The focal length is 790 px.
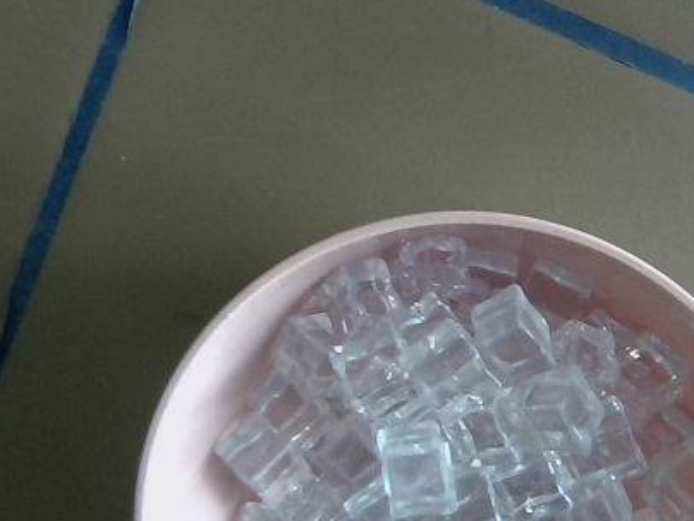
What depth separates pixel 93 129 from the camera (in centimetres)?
34.1

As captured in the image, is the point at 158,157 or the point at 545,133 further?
the point at 158,157

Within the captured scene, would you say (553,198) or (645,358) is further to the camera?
(553,198)

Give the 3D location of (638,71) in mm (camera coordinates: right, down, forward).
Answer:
(115, -75, 303)

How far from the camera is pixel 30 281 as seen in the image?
0.355 meters

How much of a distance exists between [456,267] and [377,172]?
0.068m

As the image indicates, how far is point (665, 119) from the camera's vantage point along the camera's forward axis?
304mm

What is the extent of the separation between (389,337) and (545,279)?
0.061m

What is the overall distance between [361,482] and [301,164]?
5.04 inches

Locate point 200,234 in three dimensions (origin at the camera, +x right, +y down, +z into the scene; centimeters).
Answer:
(-6.1, -1.1, 34.1)

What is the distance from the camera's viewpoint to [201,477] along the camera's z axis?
11.39 inches

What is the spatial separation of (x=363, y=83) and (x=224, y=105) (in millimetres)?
58

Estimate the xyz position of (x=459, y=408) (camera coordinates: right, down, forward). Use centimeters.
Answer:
(3.7, 4.8, 26.1)

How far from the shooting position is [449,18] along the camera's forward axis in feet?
1.021

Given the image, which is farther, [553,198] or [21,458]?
[21,458]

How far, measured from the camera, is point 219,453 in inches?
11.52

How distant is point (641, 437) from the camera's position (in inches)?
10.51

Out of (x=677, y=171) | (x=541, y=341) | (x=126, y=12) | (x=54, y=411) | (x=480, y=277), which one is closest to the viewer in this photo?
(x=541, y=341)

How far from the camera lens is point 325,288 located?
28.3 cm

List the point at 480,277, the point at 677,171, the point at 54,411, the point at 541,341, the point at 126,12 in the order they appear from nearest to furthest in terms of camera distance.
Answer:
the point at 541,341, the point at 480,277, the point at 677,171, the point at 126,12, the point at 54,411

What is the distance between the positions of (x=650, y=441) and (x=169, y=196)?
0.212 m

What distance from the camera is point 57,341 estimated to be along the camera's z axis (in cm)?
35.7

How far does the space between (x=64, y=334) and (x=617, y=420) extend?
232 millimetres
